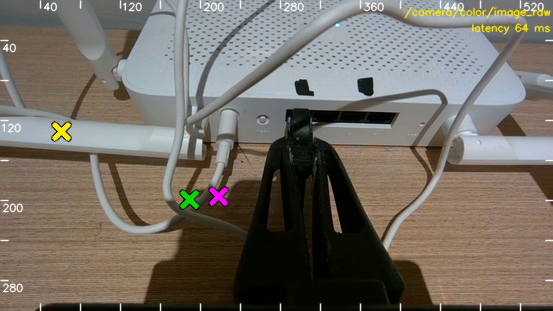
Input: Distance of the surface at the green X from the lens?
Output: It's about 149 mm away.
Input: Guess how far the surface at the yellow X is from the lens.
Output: 131 mm or so.
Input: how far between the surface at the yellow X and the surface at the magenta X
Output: Straight line: 80 mm.
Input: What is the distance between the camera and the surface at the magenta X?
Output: I'd estimate 151 mm.
